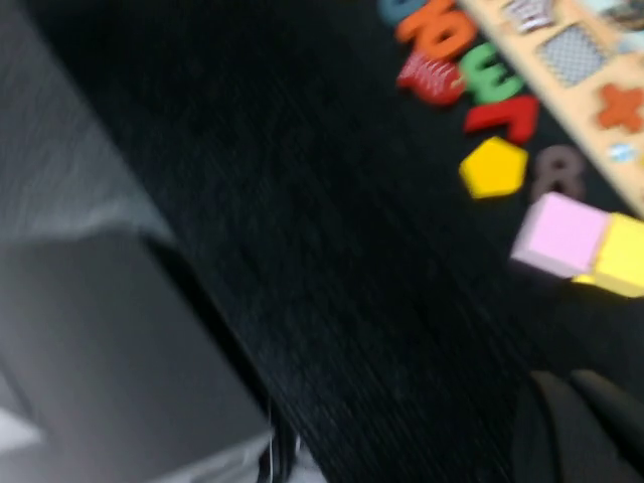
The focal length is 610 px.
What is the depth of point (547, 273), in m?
0.361
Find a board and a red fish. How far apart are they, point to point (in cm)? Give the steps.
Board: pixel (580, 52), depth ≈ 38.3 cm
Red fish: pixel (437, 81), depth ≈ 38.8 cm
Difference in the image plane ≈ 8.9 cm
Depth difference = 38.8 - 38.3 = 0.5 cm
Distance = √(difference in the image plane² + depth difference²) = √(8.9² + 0.5²) = 8.9 cm
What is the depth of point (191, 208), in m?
0.390
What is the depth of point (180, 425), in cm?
63.9
